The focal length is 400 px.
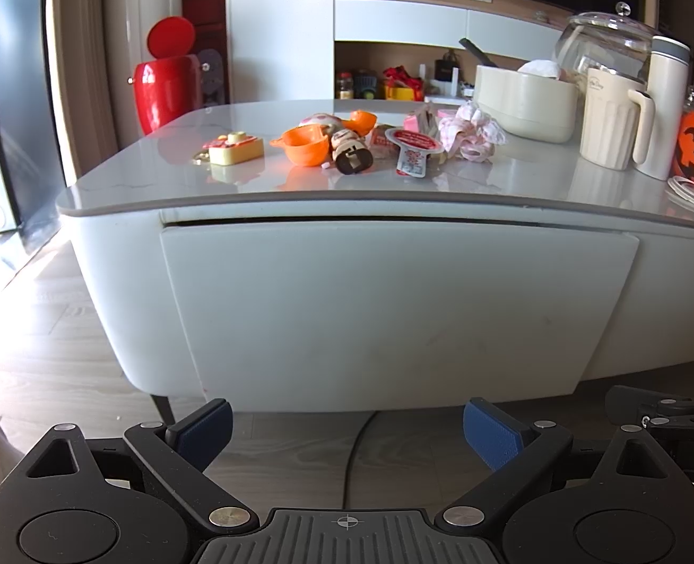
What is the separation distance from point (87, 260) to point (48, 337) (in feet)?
1.981

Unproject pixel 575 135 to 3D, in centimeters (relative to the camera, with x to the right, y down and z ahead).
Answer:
(37.7, -25.1, 55.1)

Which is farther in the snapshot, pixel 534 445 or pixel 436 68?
pixel 436 68

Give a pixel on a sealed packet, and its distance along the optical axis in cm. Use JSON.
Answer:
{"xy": [413, 150], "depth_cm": 35.1}

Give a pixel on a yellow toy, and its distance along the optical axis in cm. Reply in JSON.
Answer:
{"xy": [234, 148], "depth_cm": 35.8}

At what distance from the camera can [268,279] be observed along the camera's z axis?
0.322 m

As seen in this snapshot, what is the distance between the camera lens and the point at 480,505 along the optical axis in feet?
0.201

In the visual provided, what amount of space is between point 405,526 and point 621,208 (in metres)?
0.375

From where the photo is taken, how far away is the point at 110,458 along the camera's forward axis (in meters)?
0.080

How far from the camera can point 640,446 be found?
0.073 meters

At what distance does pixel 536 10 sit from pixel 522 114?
168.1 cm

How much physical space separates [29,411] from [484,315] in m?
0.770

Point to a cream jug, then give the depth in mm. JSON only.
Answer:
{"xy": [613, 120], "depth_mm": 408}

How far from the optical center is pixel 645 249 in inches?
12.81

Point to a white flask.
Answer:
[666, 110]

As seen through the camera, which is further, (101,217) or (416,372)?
(416,372)

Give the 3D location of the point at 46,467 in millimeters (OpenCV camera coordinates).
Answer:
(-73, 43, 67)

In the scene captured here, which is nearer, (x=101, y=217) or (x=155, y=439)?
(x=155, y=439)

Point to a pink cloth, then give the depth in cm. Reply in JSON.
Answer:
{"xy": [473, 133], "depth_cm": 37.0}

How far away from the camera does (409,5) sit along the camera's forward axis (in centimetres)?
139.9

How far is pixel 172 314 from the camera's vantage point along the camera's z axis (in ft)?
1.102

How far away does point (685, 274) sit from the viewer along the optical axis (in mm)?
346

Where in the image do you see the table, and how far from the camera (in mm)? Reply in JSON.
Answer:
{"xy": [133, 189], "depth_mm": 320}
